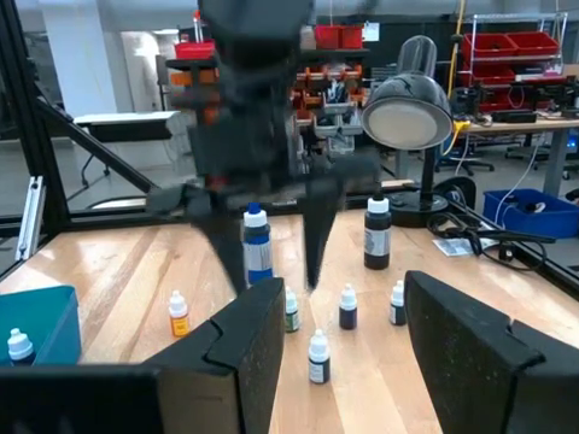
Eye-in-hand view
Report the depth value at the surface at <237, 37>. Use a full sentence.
Relative to the camera, the surface at <237, 37> sits at a depth of 22.5 cm.
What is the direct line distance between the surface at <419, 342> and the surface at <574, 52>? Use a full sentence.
distance from the surface at <419, 342> to the surface at <574, 52> is roughly 473.9 cm
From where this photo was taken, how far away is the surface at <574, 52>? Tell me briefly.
The camera depth at the surface at <574, 52> is 361.0 cm.
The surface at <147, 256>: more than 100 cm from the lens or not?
No.
